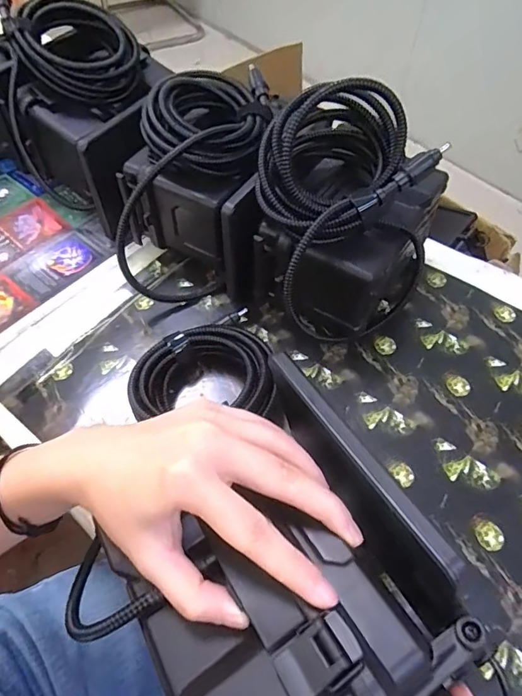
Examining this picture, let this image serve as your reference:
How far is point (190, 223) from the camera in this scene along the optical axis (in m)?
0.464

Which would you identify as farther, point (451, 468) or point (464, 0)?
point (464, 0)

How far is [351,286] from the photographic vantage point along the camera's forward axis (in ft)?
1.257

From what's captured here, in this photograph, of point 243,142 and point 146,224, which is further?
point 146,224

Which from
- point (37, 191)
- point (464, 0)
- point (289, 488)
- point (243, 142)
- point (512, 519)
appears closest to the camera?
point (289, 488)

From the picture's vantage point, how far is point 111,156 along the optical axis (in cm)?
45.4

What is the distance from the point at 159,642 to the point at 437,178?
0.410 metres

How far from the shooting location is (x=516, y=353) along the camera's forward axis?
43.5 cm

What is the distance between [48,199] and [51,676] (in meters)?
0.476

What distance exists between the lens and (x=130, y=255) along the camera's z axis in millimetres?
515

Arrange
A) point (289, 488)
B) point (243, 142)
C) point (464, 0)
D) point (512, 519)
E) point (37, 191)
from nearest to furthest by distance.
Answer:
point (289, 488) < point (512, 519) < point (243, 142) < point (37, 191) < point (464, 0)

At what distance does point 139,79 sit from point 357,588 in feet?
1.669

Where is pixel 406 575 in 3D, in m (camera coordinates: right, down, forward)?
(0.106, 0.166, 0.343)

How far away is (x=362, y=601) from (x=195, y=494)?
9.1 centimetres

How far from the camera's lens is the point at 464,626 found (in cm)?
20.9

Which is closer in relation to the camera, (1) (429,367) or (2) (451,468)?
(2) (451,468)

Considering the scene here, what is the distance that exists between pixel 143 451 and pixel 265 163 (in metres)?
0.243

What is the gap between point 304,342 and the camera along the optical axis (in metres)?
0.447

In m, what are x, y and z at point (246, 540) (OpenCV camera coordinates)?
(-0.006, 0.086, 0.210)

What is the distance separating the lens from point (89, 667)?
1.314 feet

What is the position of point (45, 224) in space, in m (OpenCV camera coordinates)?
(-0.241, -0.139, 0.528)

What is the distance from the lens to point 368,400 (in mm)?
410

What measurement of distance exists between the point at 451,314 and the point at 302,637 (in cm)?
34.6
